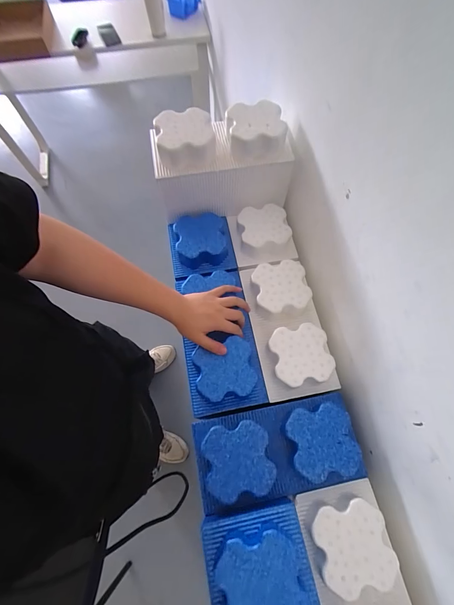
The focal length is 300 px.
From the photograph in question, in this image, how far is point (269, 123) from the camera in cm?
60.9

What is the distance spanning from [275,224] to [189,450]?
3.633 feet

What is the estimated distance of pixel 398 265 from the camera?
1.335ft

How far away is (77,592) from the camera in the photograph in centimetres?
87.3

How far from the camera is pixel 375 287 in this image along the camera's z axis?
0.464 meters

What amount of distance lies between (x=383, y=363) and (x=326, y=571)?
1.068 feet

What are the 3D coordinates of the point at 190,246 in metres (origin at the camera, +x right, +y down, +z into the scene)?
(-0.082, -0.126, 0.667)

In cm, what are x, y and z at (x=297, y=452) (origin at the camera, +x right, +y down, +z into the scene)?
(12.2, 25.8, 50.8)

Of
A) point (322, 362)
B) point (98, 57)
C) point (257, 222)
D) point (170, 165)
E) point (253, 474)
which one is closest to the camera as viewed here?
point (253, 474)

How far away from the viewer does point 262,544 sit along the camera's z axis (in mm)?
405

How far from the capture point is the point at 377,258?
448mm

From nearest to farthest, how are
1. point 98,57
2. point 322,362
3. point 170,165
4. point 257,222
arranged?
point 322,362 → point 170,165 → point 257,222 → point 98,57

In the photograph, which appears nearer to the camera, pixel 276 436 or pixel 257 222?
pixel 276 436

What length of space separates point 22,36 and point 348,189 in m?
1.555

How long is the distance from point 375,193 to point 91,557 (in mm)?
1266

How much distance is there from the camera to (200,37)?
138.6 centimetres

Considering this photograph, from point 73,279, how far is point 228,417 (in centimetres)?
37.3

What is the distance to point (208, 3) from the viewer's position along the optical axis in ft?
4.828

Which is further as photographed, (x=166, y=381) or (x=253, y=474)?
(x=166, y=381)

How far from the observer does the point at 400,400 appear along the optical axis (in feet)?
1.480

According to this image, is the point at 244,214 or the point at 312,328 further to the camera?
the point at 244,214

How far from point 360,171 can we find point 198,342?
388mm

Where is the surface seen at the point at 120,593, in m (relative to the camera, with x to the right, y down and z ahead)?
(-0.442, 1.211, 1.229)
